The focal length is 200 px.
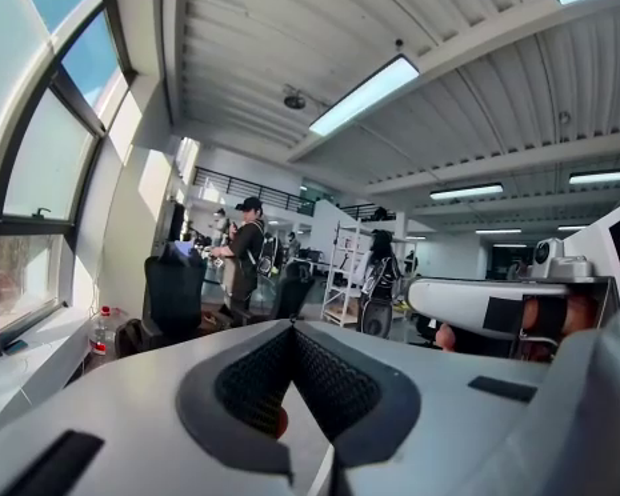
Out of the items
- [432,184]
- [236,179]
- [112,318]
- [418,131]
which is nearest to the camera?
[112,318]

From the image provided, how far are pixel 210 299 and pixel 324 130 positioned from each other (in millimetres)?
2772

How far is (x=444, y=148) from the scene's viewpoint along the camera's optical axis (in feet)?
7.240

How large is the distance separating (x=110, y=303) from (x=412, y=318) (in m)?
5.467

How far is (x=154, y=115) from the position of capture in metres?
1.360

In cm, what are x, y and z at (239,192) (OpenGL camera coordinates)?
(-155.3, 121.2, -415.2)

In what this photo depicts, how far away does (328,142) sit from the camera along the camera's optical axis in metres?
2.576

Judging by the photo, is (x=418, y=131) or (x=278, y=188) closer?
(x=418, y=131)

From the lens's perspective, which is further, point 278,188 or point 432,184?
point 278,188

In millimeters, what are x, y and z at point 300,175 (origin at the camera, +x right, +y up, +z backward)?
(-143, 1213, -3224)

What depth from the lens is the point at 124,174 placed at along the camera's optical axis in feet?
3.759

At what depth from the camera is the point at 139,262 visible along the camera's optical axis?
1.272 meters

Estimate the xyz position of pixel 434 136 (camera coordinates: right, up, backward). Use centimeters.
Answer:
(151.7, 127.6, -202.5)

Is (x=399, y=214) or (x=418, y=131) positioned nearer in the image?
(x=418, y=131)

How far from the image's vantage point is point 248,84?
5.198 feet

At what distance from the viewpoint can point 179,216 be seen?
2.796 m

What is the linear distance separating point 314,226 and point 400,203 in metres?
2.054

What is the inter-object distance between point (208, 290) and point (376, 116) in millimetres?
3527

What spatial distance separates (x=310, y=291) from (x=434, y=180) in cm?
258.1

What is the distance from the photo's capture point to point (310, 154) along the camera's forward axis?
2989 mm

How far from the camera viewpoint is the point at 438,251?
4.731 m

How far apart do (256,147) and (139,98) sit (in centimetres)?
173.3

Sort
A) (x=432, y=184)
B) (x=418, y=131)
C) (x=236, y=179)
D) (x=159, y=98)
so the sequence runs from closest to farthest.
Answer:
(x=159, y=98) < (x=418, y=131) < (x=432, y=184) < (x=236, y=179)
